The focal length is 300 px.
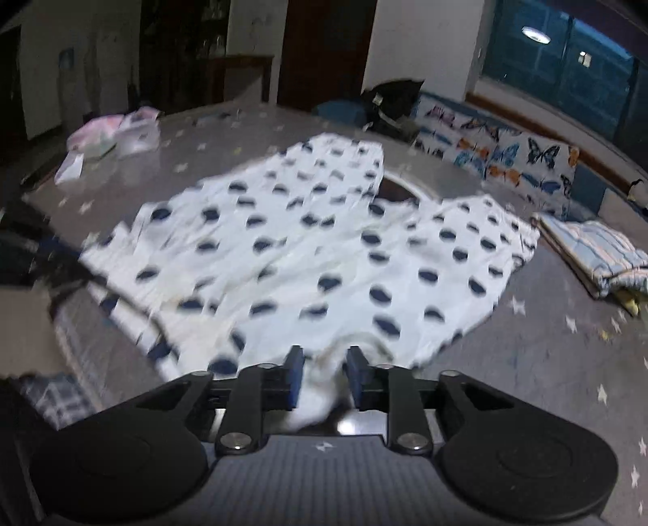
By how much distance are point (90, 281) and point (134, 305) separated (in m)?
0.068

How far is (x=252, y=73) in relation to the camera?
2.387 metres

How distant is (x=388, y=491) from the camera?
4.2 cm

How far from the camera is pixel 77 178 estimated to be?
36.1cm

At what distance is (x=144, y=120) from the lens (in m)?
0.407

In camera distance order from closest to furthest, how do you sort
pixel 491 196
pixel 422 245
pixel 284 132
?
pixel 422 245 < pixel 491 196 < pixel 284 132

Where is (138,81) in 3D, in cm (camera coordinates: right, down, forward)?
(-277.5, -298.1, 314.5)

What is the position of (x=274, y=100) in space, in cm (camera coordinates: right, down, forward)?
(-46.7, -172.4, 249.1)

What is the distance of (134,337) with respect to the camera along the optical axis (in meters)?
0.184

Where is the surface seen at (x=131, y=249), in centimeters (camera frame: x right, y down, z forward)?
(-16.2, -2.6, 21.7)

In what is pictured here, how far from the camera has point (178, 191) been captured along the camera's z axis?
0.344 metres

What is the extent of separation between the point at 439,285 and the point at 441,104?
1.872 m

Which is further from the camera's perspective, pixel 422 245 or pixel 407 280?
pixel 422 245

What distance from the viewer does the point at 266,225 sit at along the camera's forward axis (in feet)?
0.954

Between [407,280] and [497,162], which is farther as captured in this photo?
[497,162]

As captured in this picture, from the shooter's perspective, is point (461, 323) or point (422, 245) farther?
point (422, 245)

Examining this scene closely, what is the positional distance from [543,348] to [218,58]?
265.5 centimetres

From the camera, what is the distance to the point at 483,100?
1716mm

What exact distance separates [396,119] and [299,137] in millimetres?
1265

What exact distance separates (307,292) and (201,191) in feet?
0.631

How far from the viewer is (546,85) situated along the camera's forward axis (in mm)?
1606

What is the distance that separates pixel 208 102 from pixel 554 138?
272.1cm

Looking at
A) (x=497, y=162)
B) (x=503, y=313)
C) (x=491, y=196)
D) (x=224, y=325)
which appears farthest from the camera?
(x=497, y=162)
